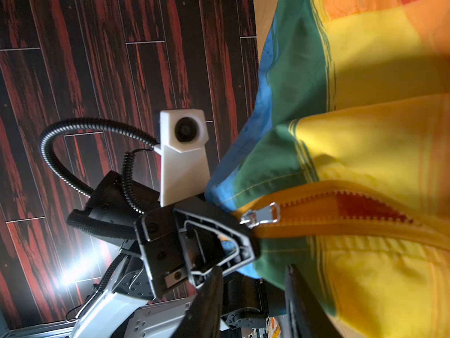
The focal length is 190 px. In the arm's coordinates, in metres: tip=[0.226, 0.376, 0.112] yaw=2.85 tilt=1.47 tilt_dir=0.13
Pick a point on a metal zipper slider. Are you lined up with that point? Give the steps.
Metal zipper slider: pixel (267, 215)
Spot straight below the gripper: (308, 266)
Gap right in the image: about -0.025 m
Gap up in the image: about 0.008 m
Image right, in the arm's axes = (cos(yaw), sin(yaw)) = (cos(2.85), sin(2.85)) = (-0.958, 0.287)
Image up, in the arm's axes = (-sin(yaw), cos(yaw)) = (-0.287, -0.958)
Move = gap right * image right + gap up * image up = -0.025 * (-0.958, 0.287) + 0.008 * (-0.287, -0.958) = (0.022, -0.015) m
Goal = tip + move = (0.226, 0.376) + (0.022, -0.015) = (0.248, 0.361) m
Length of the move = sqrt(0.022^2 + (-0.015)^2) = 0.027 m
Lined up (within 0.02 m)? 0.027 >= 0.02, so no
